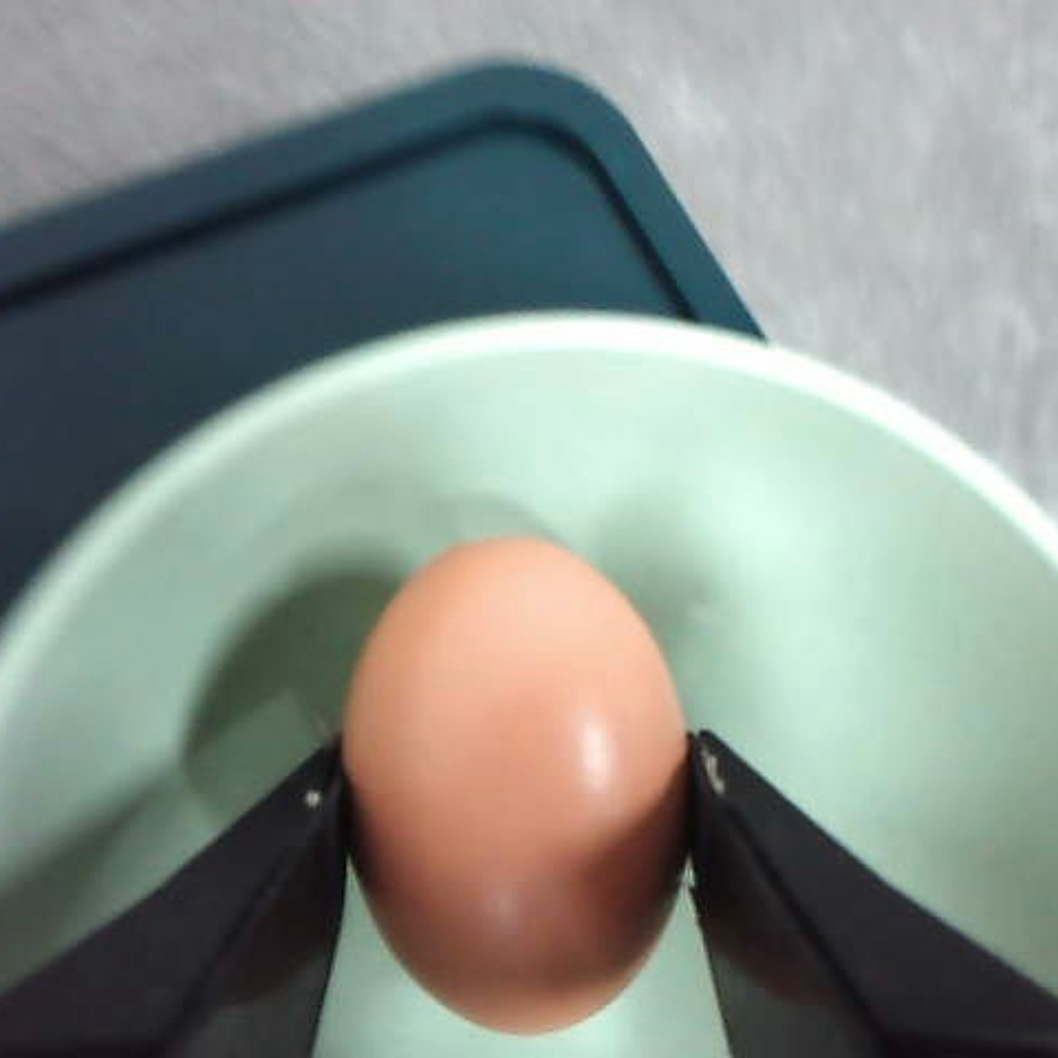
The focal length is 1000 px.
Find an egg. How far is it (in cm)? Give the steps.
Location: (516, 732)
Edges: (348, 782), (683, 789)
Apparent size = √((683 − 348)² + (789 − 782)²) = 335 px
True size ≈ 3.9 cm
Distance = focal length × true size ÷ apparent size = 1000 × 3.9 ÷ 335 = 11.6 cm
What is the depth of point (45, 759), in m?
0.105
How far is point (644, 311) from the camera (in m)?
0.190
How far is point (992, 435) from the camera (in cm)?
19.6
